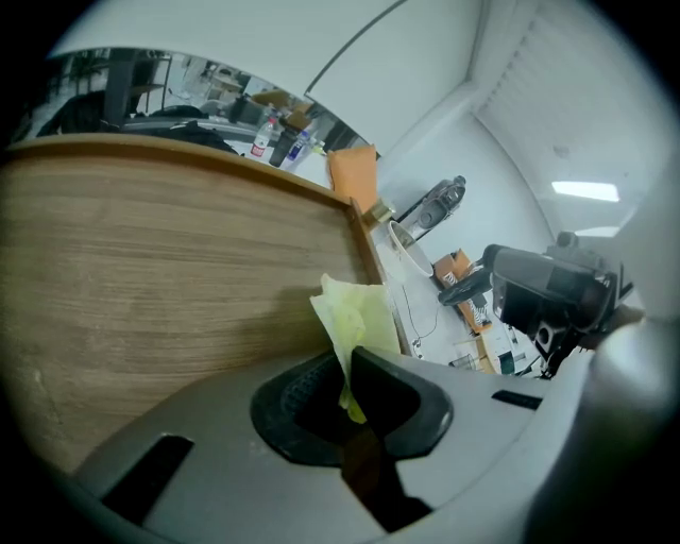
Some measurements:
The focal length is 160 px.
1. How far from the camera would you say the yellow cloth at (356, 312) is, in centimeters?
11.4 cm from the camera.
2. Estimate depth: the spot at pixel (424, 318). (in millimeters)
It's 1863 mm away.
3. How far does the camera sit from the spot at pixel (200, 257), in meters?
Depth: 0.076 m.
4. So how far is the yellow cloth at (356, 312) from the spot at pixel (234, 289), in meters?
Best guess: 0.082 m.
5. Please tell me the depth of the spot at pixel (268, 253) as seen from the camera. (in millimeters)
107 mm.
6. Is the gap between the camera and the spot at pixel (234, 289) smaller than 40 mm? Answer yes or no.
no
